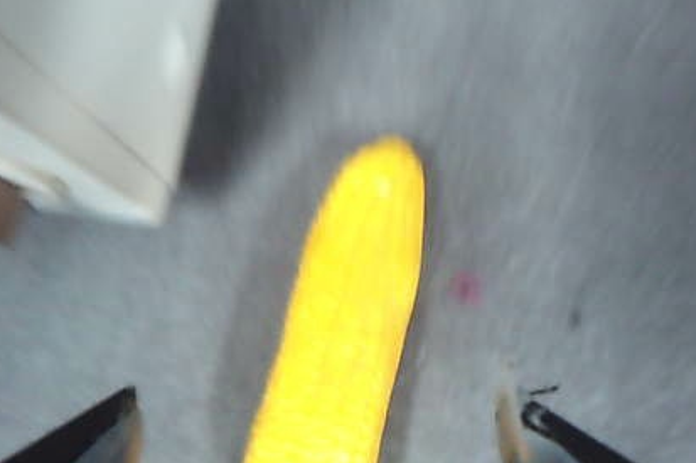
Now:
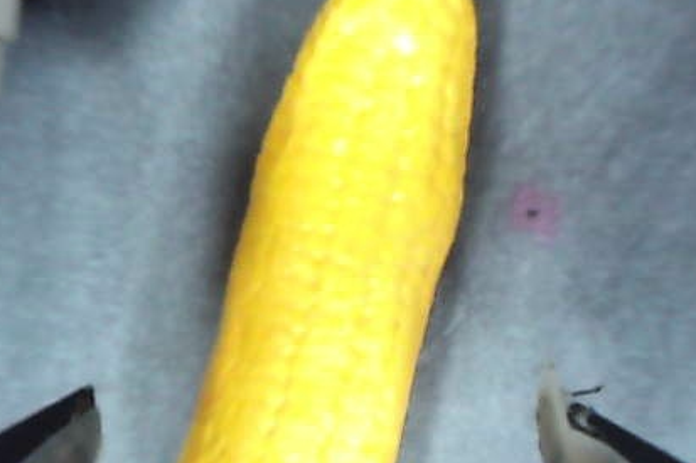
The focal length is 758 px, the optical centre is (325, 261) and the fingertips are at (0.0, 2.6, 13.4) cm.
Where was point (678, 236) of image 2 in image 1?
[552, 302]
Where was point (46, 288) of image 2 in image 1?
[164, 340]
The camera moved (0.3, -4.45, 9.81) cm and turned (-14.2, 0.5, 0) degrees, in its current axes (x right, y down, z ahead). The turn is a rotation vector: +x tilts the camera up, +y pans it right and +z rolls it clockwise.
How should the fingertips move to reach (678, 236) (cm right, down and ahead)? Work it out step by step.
Match in image 1: (552, 302)
Lens distortion: small
With the camera's turn undone = (552, 302) rotated by (14.2, -0.5, 0) degrees = (549, 112)
Shift in x = 549 - 678 = -129 px
Pixels from centre = 549 - 325 = 224 px
Depth = (focal length * move right - pixels from centre * move ahead) / shift = (758 * 0.3 - 224 * 9.81) / (-129) = (227.4 - 2197.44) / (-129) = -1970.04 / (-129) = 15.3 cm
Right of the camera = (x - centre x) * depth / focal length = (678 - 325) * 15.3 / 758 = 7.1 cm
Down from the camera = (y - centre y) * depth / focal length = (236 - 261) * 15.3 / 758 = -0.5 cm
From the fingertips = (right, down, depth) - fingertips = (7.1, -0.5, 15.3) - (0.0, 2.6, 13.4) = (7.1, -3.1, 1.9) cm
Between the fingers? no
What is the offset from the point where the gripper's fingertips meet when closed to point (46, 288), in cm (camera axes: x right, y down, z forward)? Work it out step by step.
Match in image 1: (164, 340)
Lens distortion: small
With the camera's turn undone = (164, 340) rotated by (14.2, -0.5, 0) degrees = (156, 151)
Shift in y = 151 - 288 = -137 px
Pixels from centre = 151 - 261 = -110 px
Depth = (focal length * move down - pixels from centre * move ahead) / shift = (758 * (-4.45) - (-110) * 9.81) / (-137) = (-3373.1 - (-1079.1)) / (-137) = -2294 / (-137) = 16.7 cm
Right of the camera = (x - centre x) * depth / focal length = (46 - 325) * 16.7 / 758 = -6.1 cm
Down from the camera = (y - centre y) * depth / focal length = (288 - 261) * 16.7 / 758 = 0.6 cm
From the fingertips = (right, down, depth) - fingertips = (-6.1, 0.6, 16.7) - (0.0, 2.6, 13.4) = (-6.1, -2.0, 3.3) cm
Between the fingers? no
